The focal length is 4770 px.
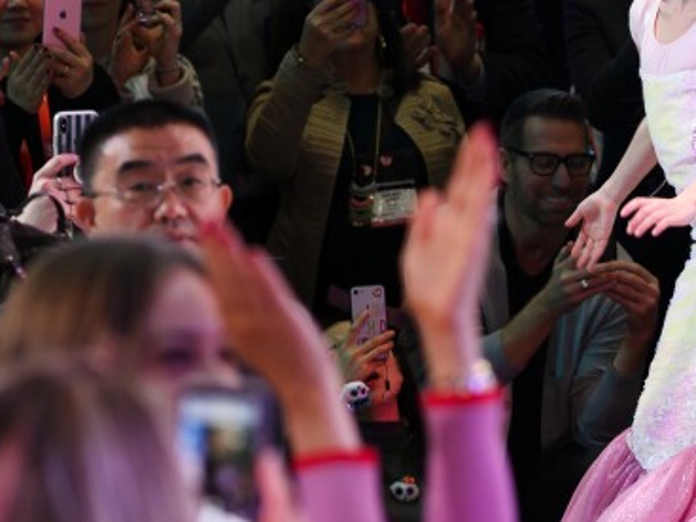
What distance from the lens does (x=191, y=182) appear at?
6702 mm

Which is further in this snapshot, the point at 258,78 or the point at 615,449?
the point at 258,78

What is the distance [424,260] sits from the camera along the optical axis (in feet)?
14.4

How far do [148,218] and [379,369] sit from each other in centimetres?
282

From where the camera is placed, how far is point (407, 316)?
33.9 ft

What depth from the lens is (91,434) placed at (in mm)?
3275

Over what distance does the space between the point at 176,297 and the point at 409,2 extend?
720 centimetres

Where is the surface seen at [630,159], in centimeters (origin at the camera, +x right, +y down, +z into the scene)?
(55, -20, 921)

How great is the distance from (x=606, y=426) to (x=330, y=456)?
5.76m

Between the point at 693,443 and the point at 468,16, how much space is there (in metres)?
2.40

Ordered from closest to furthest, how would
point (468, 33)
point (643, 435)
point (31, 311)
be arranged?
point (31, 311), point (643, 435), point (468, 33)

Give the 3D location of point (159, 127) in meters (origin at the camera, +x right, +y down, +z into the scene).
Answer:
(-0.27, -0.19, 6.77)

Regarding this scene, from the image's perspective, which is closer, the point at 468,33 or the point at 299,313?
the point at 299,313

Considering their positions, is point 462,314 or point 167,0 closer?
point 462,314

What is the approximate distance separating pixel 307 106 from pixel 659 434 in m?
1.71

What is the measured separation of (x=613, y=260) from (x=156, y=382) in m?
6.08

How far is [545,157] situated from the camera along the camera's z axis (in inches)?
415

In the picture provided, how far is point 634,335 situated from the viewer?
9.95 m

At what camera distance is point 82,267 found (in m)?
4.27

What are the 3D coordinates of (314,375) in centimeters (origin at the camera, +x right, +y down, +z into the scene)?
(-3, 10, 425)

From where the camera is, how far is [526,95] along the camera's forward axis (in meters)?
10.6

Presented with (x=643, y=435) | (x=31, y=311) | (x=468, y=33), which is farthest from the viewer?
(x=468, y=33)

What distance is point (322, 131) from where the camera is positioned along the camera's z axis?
417 inches
